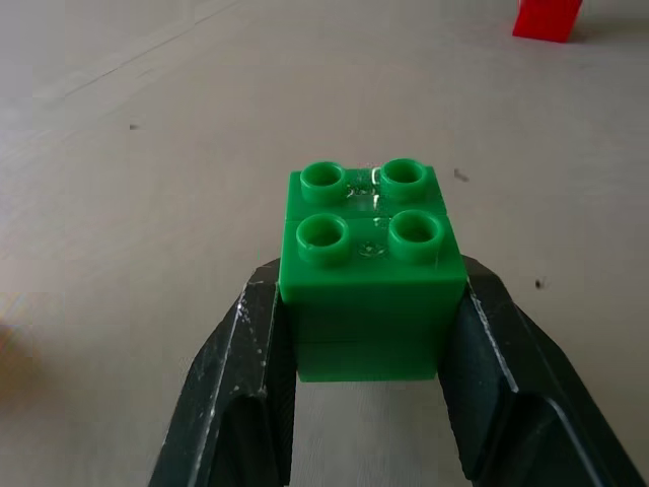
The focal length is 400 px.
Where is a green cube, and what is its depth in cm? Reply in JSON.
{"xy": [372, 274], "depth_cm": 7.0}
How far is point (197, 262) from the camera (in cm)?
13.1
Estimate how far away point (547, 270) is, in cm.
11.7
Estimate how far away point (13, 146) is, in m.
0.185
